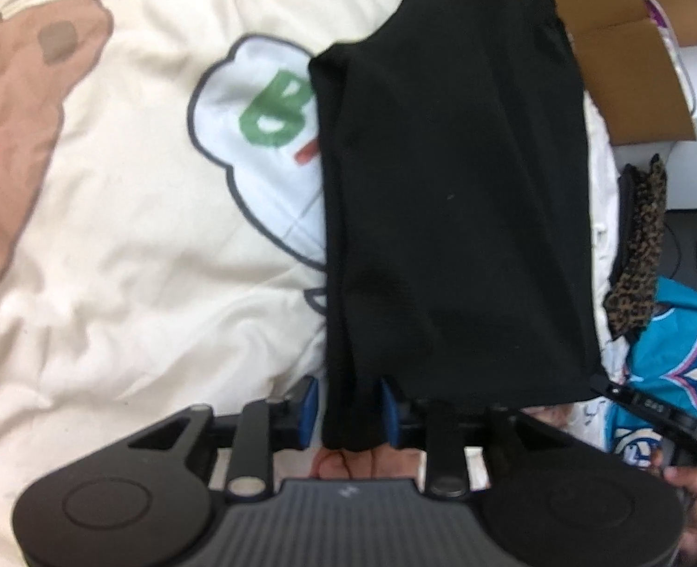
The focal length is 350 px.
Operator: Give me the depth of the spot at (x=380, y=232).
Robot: 15.9 centimeters
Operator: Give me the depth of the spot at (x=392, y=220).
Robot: 16.4 centimeters
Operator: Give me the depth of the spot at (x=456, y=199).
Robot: 18.4 centimeters
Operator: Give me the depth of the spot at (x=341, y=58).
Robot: 14.0 centimeters
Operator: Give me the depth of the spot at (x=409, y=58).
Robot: 16.5 centimeters
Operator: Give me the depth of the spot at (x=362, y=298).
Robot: 15.8 centimeters
